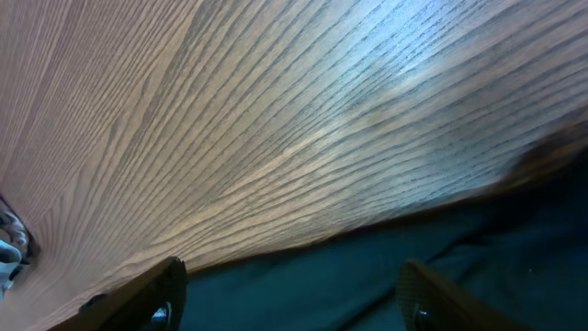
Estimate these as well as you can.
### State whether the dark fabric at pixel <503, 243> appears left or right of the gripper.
right

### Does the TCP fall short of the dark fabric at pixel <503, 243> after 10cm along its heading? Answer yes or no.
no

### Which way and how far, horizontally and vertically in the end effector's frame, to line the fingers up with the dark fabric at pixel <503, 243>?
12.7cm to the right, 4.6cm down

